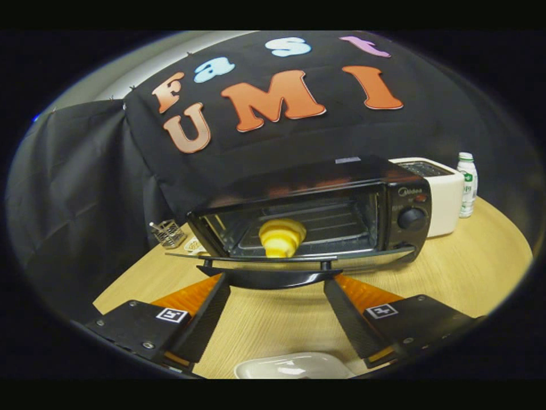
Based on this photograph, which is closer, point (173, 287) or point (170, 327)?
point (170, 327)

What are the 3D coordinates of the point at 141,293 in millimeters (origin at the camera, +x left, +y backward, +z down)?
(430, -302, 273)

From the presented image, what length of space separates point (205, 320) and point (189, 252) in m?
0.489

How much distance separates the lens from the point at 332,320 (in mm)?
179

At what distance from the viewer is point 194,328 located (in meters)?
0.057

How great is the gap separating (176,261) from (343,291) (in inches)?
21.52

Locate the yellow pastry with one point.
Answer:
(282,237)

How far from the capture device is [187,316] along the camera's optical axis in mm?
61

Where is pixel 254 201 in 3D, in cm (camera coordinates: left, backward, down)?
(2.5, -22.3, -0.4)

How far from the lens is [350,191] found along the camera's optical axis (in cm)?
17.9

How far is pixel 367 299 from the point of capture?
0.078 m

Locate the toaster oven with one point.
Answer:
[315, 210]

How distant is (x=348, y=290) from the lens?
9.7 centimetres

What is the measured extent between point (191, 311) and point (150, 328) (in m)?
0.036

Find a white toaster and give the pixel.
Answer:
(443, 193)

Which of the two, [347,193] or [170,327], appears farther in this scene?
[347,193]

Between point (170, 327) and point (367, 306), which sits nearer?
point (170, 327)

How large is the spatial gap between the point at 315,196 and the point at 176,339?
0.198 meters

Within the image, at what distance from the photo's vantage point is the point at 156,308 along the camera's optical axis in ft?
0.184

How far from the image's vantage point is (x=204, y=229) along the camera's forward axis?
0.279 metres

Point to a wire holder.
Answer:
(169,232)

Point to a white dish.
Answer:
[293, 367]

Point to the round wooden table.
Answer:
(447, 267)
